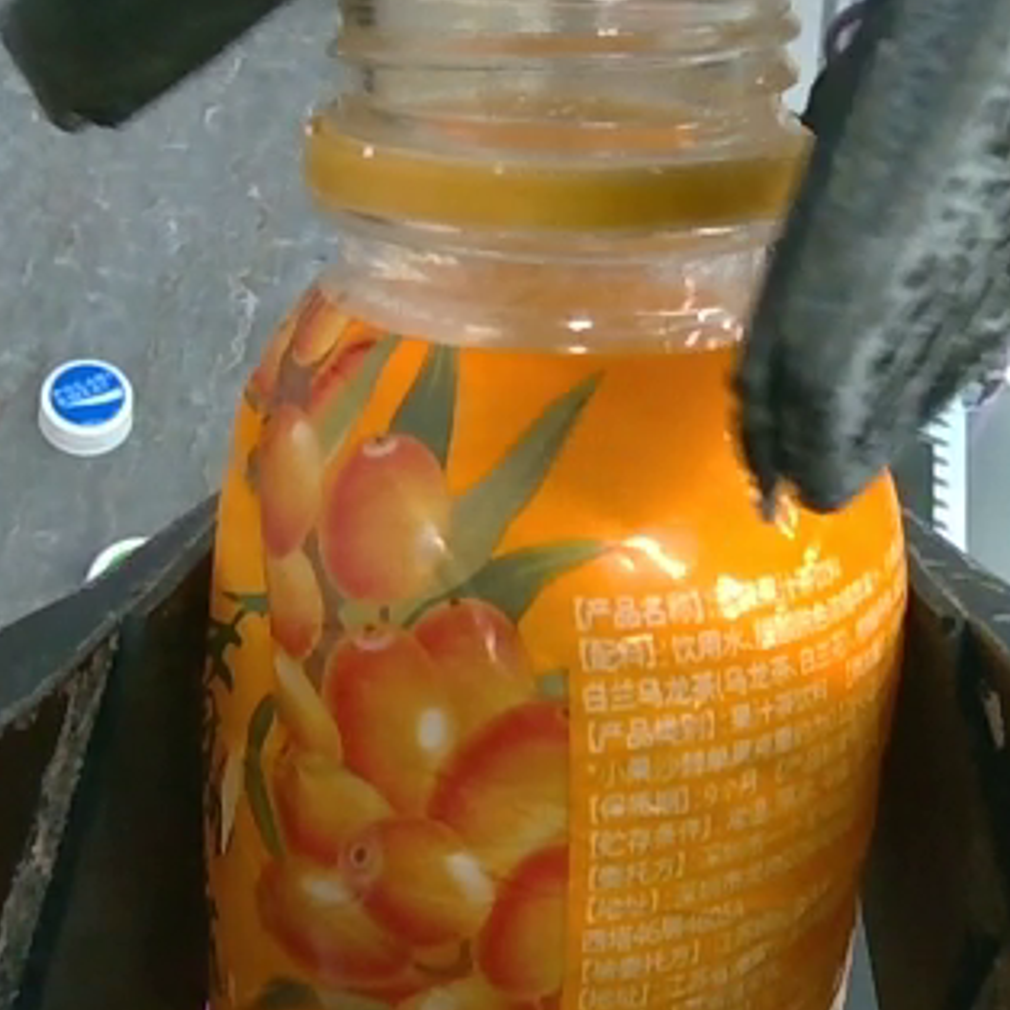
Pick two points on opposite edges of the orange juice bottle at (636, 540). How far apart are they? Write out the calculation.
Real size ≈ 5.3 cm
Opposite edges: (220, 540), (899, 540)
Size in the image = 899 - 220 = 679 px
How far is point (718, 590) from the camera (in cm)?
8.8
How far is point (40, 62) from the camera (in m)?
0.102
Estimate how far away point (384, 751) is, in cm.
8.7
